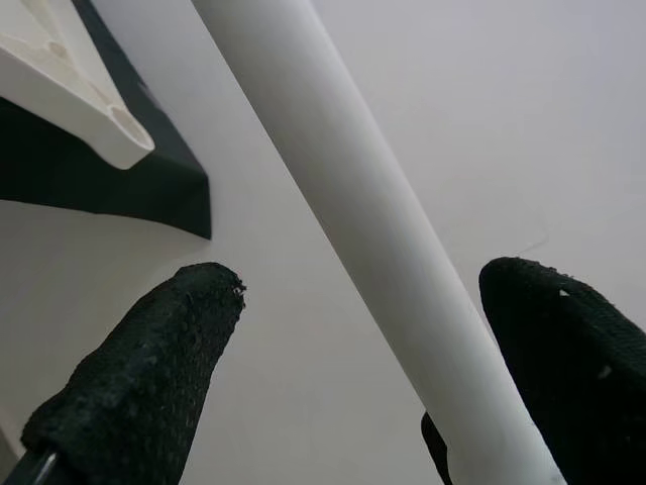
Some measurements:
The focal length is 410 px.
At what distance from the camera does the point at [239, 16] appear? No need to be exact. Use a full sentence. The point at [239, 16] lies at roughly 84 mm from the camera.
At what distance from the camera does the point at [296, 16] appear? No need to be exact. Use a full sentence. The point at [296, 16] lies at roughly 85 mm from the camera.
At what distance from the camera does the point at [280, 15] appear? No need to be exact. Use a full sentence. The point at [280, 15] lies at roughly 84 mm from the camera.
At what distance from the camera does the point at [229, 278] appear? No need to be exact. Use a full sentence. The point at [229, 278] lies at roughly 98 mm from the camera.
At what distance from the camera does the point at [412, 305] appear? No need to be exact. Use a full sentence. The point at [412, 305] lies at roughly 107 mm from the camera.
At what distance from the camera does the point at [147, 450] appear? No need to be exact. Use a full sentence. The point at [147, 450] lies at roughly 61 mm from the camera.
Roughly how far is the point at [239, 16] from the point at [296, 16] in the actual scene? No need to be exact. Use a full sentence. Measured point to point, the point at [239, 16] and the point at [296, 16] are 12 mm apart.
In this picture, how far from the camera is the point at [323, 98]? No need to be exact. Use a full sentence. From where the picture was taken, the point at [323, 98] is about 88 mm away.
